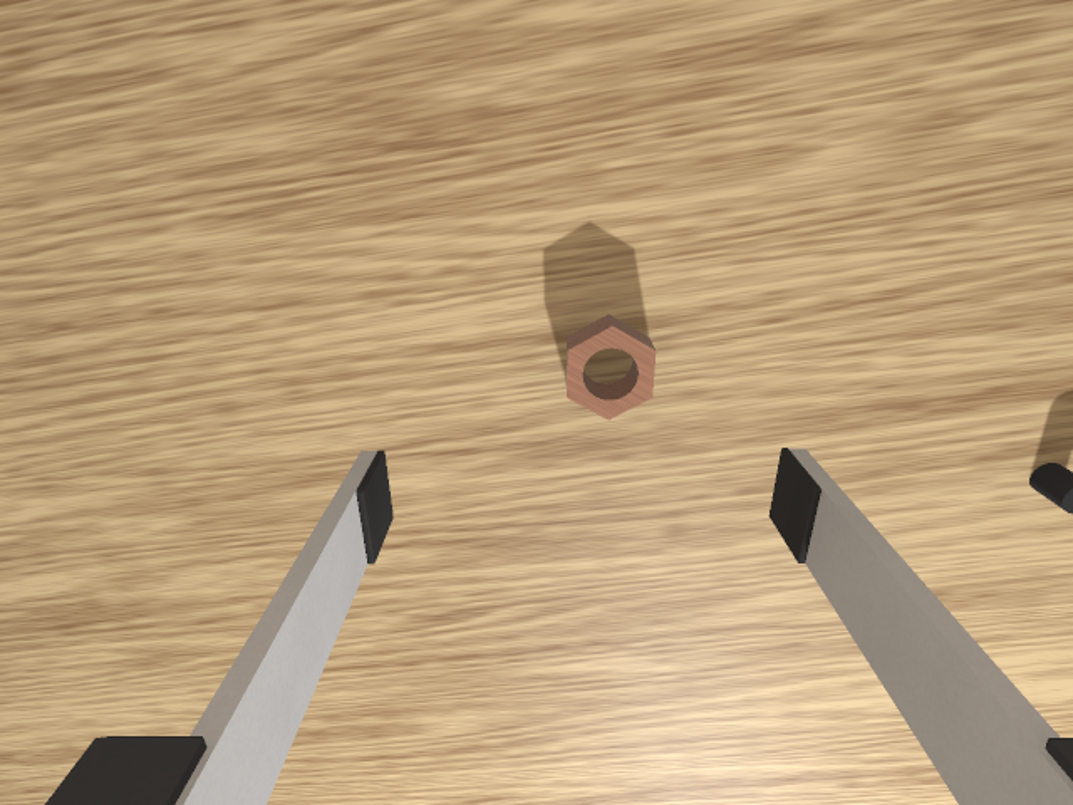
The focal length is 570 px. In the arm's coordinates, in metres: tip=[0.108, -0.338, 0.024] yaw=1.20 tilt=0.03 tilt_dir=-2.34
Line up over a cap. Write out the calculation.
Cap: pixel (1055, 485)
Spot straight below the gripper: (571, 357)
Gap right in the image ≈ 0.232 m
Gap up in the image ≈ -0.067 m
Image right, in the arm's axes = (cos(yaw), sin(yaw)) = (cos(1.20), sin(1.20)) = (0.362, 0.932)
Image up, in the arm's axes = (-sin(yaw), cos(yaw)) = (-0.932, 0.362)
Move = gap right × image right + gap up × image up = 0.232 × (0.362, 0.932) + (-0.067) × (-0.932, 0.362) = (0.146, 0.192) m
Goal = tip + move = (0.108, -0.338) + (0.146, 0.192) = (0.254, -0.146) m
Distance to move = √(0.146² + 0.192²) = 0.241 m
Lined up to begin with (within 0.02 m)? 0.241 ≥ 0.02, so no
